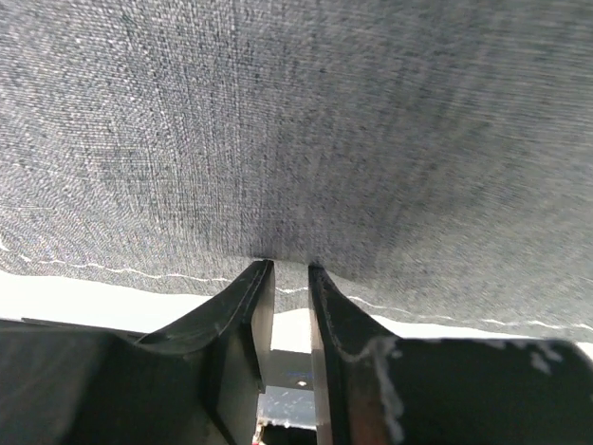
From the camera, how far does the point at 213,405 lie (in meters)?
0.073

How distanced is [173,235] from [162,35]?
84 mm

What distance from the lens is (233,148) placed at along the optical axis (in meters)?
0.103

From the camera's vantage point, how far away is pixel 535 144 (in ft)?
0.293

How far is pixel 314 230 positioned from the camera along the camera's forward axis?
133 mm

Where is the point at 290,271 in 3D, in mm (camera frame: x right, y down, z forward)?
(-2, 22, 162)

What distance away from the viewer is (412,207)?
115 mm

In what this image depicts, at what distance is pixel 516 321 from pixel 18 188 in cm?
22.1

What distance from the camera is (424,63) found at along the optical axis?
7.6cm

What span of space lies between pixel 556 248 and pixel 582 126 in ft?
0.182

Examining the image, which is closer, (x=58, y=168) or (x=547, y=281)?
(x=58, y=168)

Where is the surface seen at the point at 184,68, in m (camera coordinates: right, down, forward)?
(-0.025, -0.035, 0.084)

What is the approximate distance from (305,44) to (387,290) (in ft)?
0.390

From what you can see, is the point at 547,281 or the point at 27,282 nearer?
the point at 547,281

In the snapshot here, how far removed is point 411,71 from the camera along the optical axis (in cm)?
7.8

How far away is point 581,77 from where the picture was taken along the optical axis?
0.245ft

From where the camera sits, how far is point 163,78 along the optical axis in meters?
0.087

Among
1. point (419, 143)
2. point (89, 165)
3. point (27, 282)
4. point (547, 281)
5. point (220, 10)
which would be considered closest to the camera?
point (220, 10)

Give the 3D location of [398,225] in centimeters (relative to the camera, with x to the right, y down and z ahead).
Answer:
(3.4, 0.1, 12.4)

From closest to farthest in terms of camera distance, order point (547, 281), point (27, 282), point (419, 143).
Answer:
point (419, 143) < point (547, 281) < point (27, 282)

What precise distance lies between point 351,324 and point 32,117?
0.332ft

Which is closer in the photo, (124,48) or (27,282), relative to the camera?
(124,48)

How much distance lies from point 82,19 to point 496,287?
16.4 cm
